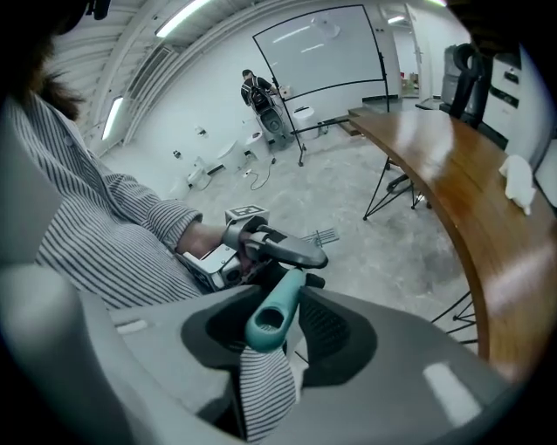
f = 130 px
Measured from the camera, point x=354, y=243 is 87.9 centimetres away.
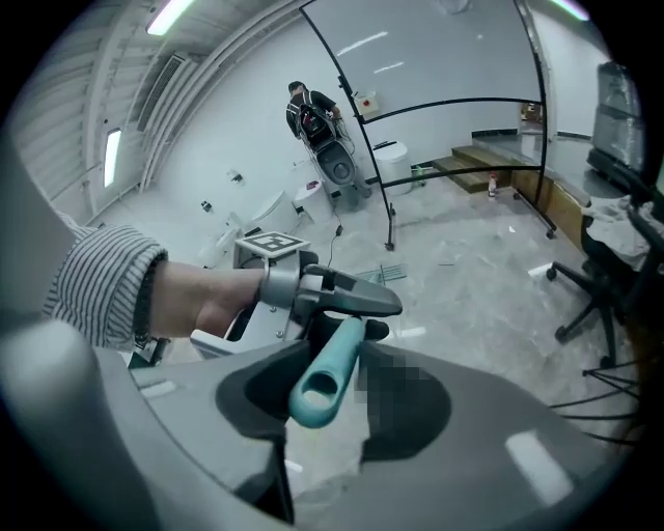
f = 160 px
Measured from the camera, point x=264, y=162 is 206.3 centimetres away.
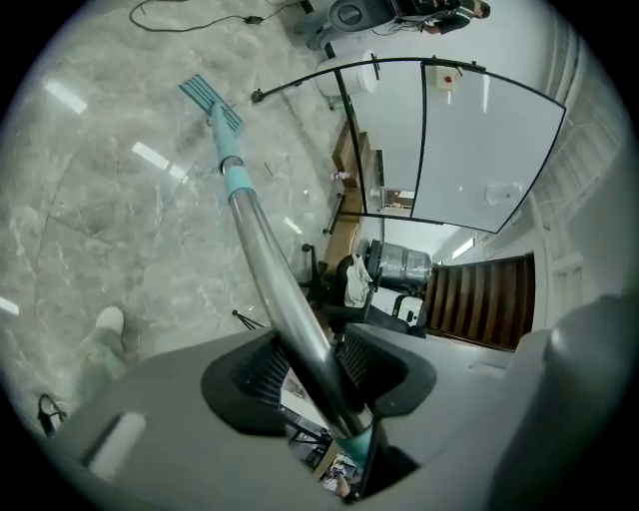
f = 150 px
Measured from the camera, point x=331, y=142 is 139.5 centimetres away.
